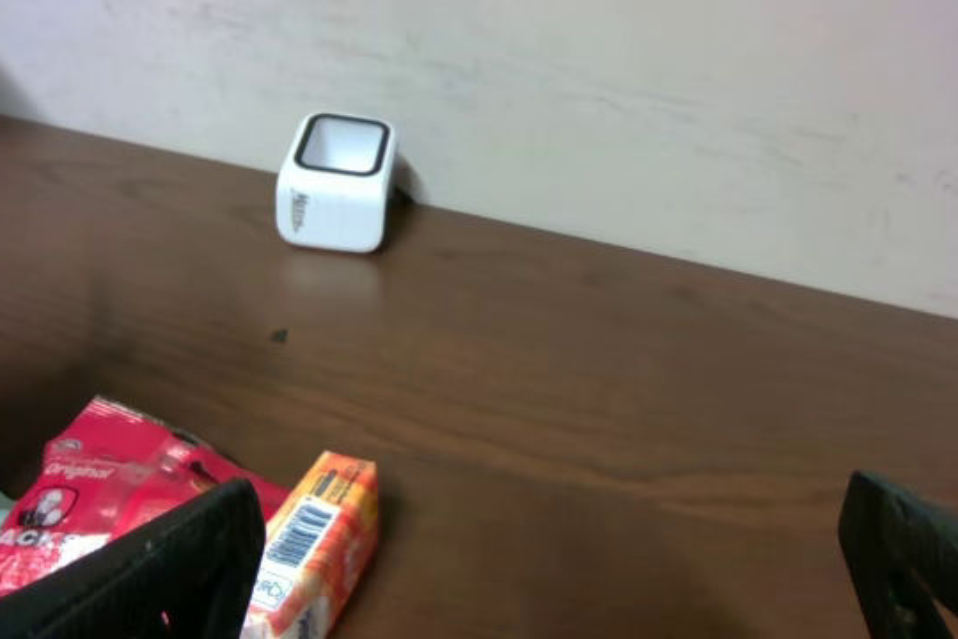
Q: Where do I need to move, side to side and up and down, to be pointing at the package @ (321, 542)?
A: You'd go 3.2 inches to the left and 3.5 inches down.
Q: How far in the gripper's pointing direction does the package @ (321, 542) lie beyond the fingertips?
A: It's 3.3 inches.
